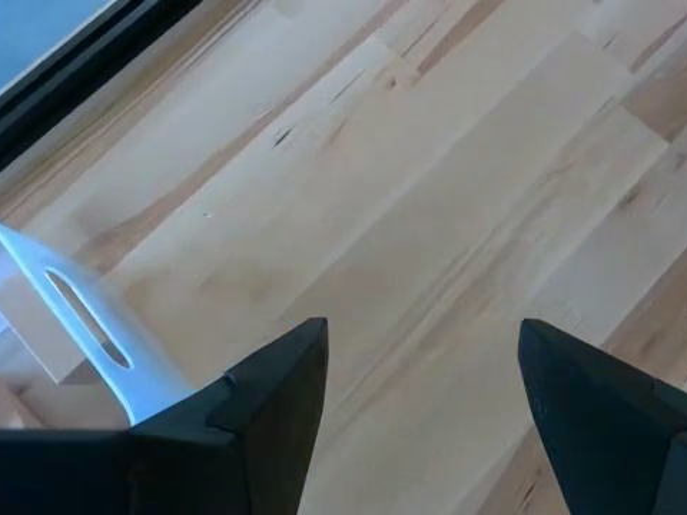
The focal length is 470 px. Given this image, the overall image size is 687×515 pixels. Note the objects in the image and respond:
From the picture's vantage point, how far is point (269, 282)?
26.5 cm

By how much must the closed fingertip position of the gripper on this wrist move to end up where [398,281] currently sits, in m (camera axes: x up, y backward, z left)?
(0.007, -0.148, -0.010)

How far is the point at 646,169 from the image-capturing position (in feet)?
0.82

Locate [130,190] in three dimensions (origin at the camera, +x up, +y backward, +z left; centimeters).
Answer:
(3.9, -28.7, 12.5)

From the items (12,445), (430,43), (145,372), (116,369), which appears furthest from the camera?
(430,43)

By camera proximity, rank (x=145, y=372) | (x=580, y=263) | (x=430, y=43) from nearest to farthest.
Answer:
(x=145, y=372)
(x=580, y=263)
(x=430, y=43)

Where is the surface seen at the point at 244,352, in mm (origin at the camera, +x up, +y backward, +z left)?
(-52, -259, 53)

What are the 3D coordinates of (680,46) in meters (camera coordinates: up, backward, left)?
(0.130, -0.265, -0.207)

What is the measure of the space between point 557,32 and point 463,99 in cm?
7.6

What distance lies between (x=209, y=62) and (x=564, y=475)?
29.9cm

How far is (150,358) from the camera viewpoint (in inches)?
9.68

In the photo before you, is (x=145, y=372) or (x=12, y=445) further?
(x=145, y=372)

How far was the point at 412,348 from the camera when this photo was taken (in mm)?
248

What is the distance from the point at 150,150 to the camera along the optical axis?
291mm

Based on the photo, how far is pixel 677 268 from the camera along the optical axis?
23.8 cm

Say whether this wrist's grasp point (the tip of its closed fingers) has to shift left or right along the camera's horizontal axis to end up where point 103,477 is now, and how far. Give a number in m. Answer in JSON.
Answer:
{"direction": "left", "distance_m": 0.040}

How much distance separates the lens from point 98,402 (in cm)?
26.3

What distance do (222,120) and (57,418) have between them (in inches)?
7.47

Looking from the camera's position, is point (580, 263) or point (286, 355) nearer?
point (286, 355)

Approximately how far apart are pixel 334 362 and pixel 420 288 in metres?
0.06

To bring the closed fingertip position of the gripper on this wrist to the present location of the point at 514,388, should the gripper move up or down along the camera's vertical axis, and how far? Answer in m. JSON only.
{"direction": "down", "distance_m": 0.049}

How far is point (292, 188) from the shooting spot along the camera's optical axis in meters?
0.28

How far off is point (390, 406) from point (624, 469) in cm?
18.6

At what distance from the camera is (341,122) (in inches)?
11.04

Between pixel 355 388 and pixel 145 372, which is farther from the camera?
pixel 355 388

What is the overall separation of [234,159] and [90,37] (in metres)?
0.11

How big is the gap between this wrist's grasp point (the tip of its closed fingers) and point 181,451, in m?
0.07
